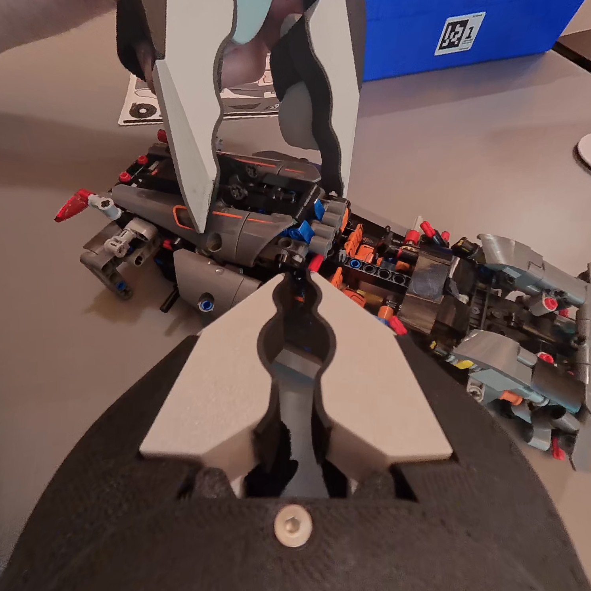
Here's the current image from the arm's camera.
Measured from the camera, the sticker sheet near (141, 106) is 30 centimeters away.
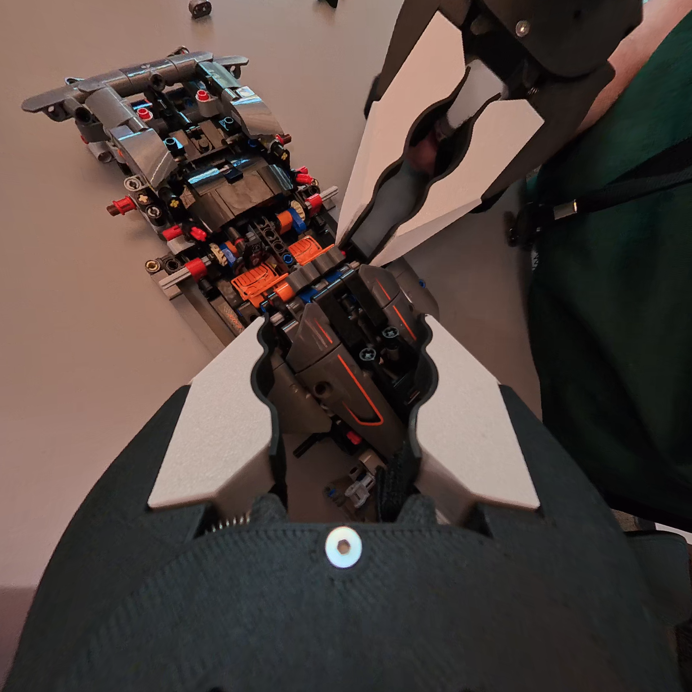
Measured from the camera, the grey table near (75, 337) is 15 centimeters away.
